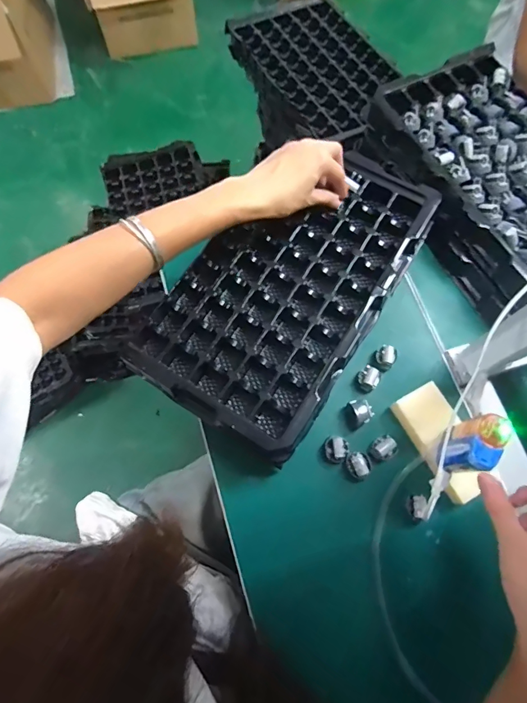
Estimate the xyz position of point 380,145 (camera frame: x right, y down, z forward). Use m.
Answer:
(0.159, -0.280, 0.566)

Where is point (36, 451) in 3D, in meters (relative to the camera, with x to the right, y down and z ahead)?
(-0.622, 0.274, 1.143)

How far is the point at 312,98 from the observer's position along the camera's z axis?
666 mm

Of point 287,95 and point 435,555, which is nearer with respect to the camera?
point 435,555

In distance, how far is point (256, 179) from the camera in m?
0.411

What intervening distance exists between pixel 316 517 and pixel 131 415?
0.865 meters

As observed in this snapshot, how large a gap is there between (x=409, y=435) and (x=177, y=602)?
11.05 inches

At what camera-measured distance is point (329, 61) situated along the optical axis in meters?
0.705

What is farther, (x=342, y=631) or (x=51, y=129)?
(x=51, y=129)

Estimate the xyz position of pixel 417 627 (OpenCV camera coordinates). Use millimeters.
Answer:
(150, 268, 406)

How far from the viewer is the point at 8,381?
0.283 metres

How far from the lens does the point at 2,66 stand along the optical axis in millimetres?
1401

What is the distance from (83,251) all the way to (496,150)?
507 mm

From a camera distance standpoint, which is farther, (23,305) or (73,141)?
(73,141)

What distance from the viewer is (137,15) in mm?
1555

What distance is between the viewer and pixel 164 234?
36.9 cm

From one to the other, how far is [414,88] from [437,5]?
1775 mm

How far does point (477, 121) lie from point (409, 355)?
0.327 metres

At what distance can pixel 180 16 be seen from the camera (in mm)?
1607

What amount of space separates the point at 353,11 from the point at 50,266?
2042 mm

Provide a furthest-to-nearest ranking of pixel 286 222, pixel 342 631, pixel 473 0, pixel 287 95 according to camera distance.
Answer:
1. pixel 473 0
2. pixel 287 95
3. pixel 286 222
4. pixel 342 631

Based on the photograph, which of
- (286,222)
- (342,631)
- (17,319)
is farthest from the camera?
(286,222)

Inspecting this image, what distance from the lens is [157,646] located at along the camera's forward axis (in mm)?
297
